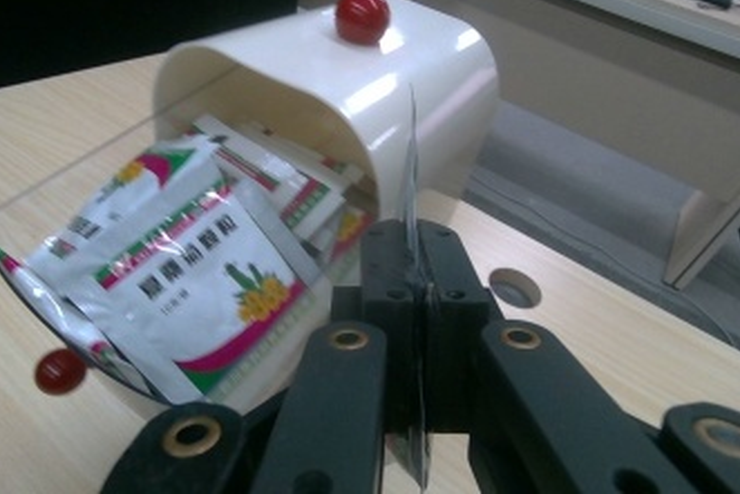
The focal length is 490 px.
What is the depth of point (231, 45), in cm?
19.7
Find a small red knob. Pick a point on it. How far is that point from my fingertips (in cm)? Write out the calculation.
Where the fingertips would meet: at (397, 253), depth ≈ 11.2 cm
Small red knob: at (61, 367), depth ≈ 17.6 cm
Ahead = object depth − fingertip depth = 17.6 − 11.2 = 6.4 cm
Right of the fingertips ≈ -11.7 cm
Down from the fingertips ≈ 4.5 cm
Straight-line distance = √(ahead² + right² + down²) = √(6.4² + (-11.7)² + 4.5²) = 14.1 cm
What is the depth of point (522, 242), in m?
0.49
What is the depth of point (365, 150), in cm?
18.0
